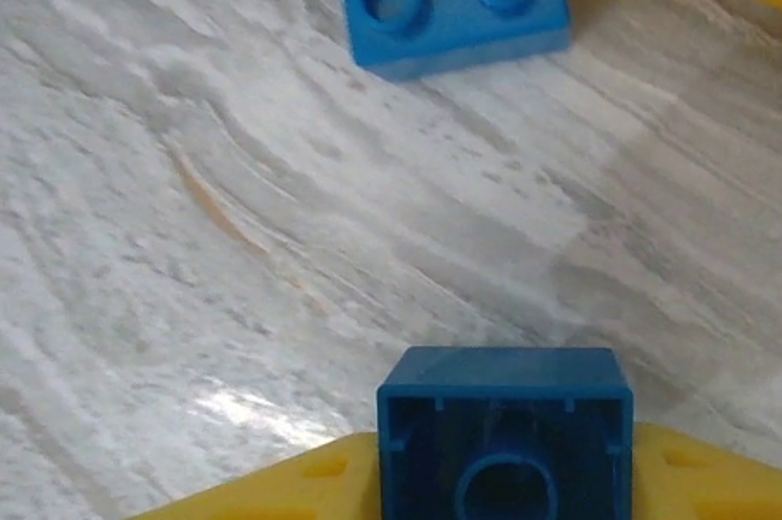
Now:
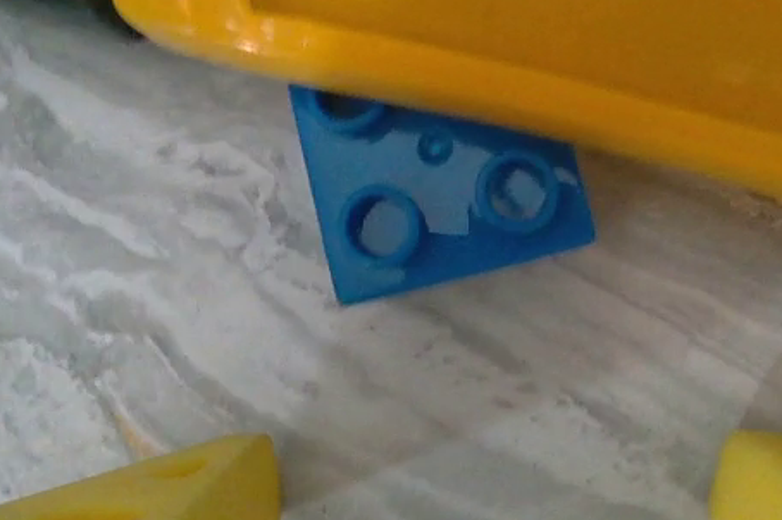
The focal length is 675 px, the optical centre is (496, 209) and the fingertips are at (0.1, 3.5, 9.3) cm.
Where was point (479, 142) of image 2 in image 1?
out of view
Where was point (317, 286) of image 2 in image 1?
[344, 68]
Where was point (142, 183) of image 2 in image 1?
out of view
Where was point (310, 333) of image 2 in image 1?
[337, 107]
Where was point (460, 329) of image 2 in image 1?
[461, 112]
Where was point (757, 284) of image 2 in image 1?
[721, 91]
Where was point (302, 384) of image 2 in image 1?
[328, 149]
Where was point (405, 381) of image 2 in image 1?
[412, 152]
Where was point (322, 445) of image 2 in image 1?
[343, 199]
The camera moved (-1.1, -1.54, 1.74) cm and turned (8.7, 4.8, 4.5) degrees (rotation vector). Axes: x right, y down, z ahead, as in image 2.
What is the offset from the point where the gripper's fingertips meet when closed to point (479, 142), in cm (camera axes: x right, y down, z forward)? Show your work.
In image 1: out of view, so can't triangulate
Estimated depth: about 7.8 cm
Right of the camera = (x - centre x) * depth / focal length = (479 - 496) * 7.8 / 675 = -0.2 cm
Down from the camera = (y - centre y) * depth / focal length = (142 - 209) * 7.8 / 675 = -0.8 cm
From the fingertips = (right, down, depth) - fingertips = (-0.2, -0.8, 7.8) - (0.1, 3.5, 9.3) = (-0.3, -4.3, -1.5) cm
Between the fingers? no
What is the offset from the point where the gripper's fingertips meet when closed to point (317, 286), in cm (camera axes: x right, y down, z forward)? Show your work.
In image 1: (344, 68)
Lens distortion: small
Without the rotation = (344, 68) rotated by (-8.7, -4.8, -4.5) degrees = (280, 185)
Shift in y = 185 - 286 = -101 px
Pixels from centre = 185 - 209 = -24 px
Depth = (focal length * move down - pixels from centre * move ahead) / shift = (675 * (-1.54) - (-24) * 1.74) / (-101) = (-1039.5 - (-41.76)) / (-101) = -997.74 / (-101) = 9.9 cm
Right of the camera = (x - centre x) * depth / focal length = (317 - 496) * 9.9 / 675 = -2.6 cm
Down from the camera = (y - centre y) * depth / focal length = (286 - 209) * 9.9 / 675 = 1.1 cm
From the fingertips = (right, down, depth) - fingertips = (-2.6, 1.1, 9.9) - (0.1, 3.5, 9.3) = (-2.7, -2.4, 0.6) cm
Between the fingers? no
